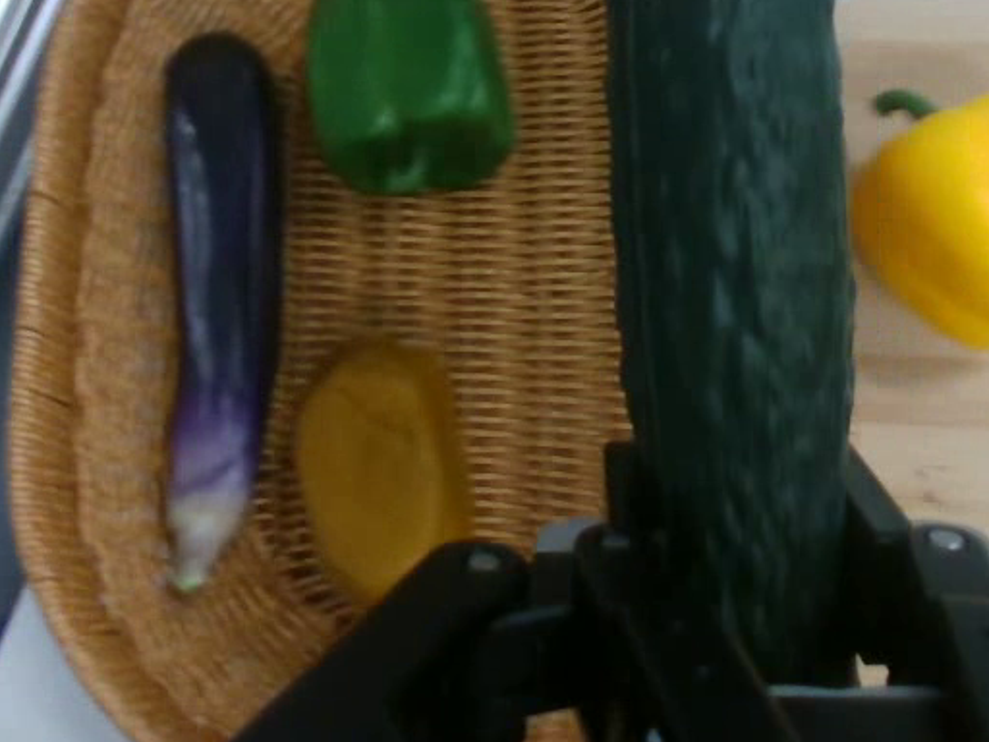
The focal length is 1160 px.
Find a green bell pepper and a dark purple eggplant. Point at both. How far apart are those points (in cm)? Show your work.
Green bell pepper: at (410, 103), depth ≈ 39.9 cm
Dark purple eggplant: at (225, 155), depth ≈ 41.1 cm
Offset across the image ≈ 6.8 cm
Depth offset = 41.1 − 39.9 = 1.2 cm
Total distance = √(offset across the image² + depth offset²) = √(6.8² + 1.2²) = 6.9 cm
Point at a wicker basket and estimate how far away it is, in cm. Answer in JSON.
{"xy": [495, 275], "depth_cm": 42.8}
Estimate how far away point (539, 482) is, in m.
0.410
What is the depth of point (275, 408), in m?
0.418
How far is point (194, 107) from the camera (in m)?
0.412
